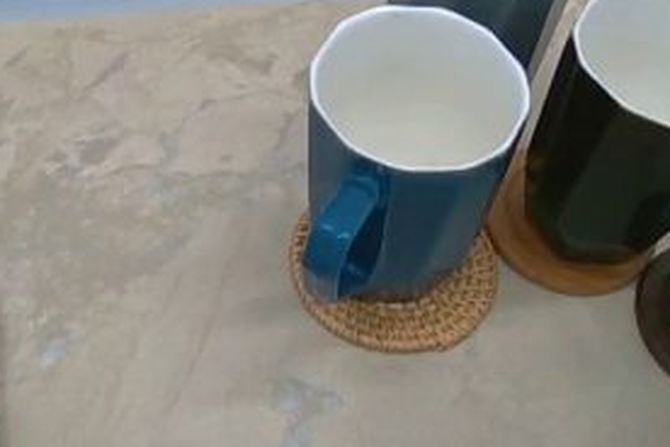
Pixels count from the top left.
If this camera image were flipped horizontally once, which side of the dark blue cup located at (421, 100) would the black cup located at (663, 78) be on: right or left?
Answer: left
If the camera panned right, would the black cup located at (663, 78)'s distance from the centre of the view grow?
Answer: no
